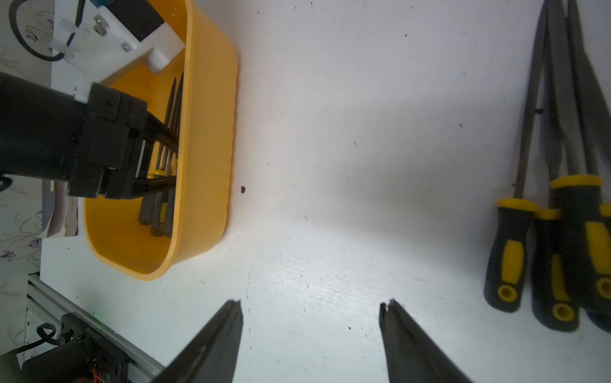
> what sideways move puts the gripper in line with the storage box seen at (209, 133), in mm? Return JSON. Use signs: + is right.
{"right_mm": -86}
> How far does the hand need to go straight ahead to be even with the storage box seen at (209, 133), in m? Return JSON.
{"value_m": 0.125}
